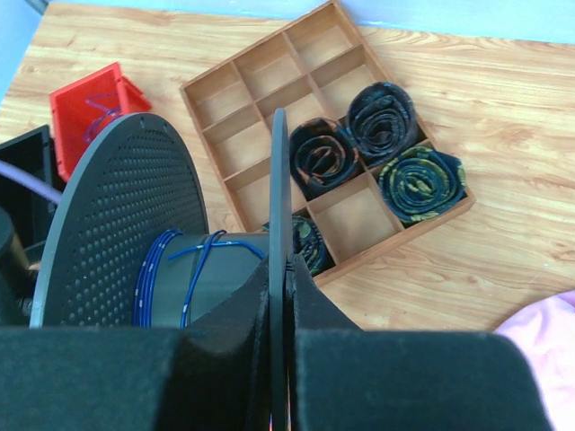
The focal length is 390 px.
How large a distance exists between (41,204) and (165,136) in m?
0.564

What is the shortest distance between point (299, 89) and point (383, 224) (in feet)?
0.734

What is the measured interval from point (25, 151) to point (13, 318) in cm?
39.5

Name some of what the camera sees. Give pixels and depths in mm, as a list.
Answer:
- dark grey spool (116,215): 142 mm

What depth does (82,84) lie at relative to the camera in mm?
583

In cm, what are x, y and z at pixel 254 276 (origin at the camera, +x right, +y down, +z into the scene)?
(-1.0, 1.8, 11.7)

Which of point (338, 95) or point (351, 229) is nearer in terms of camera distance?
point (351, 229)

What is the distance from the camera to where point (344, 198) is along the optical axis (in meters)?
0.503

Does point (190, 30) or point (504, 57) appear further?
point (190, 30)

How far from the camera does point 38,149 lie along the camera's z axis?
600 millimetres

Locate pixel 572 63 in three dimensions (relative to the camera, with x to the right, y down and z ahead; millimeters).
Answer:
(369, -197, 480)

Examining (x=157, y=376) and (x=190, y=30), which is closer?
(x=157, y=376)

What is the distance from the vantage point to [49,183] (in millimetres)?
538

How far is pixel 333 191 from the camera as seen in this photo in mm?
469

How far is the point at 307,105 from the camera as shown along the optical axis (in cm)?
55.8

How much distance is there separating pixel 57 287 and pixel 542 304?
44.6 centimetres

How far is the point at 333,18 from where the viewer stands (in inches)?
22.15

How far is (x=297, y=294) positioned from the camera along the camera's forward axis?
100 millimetres
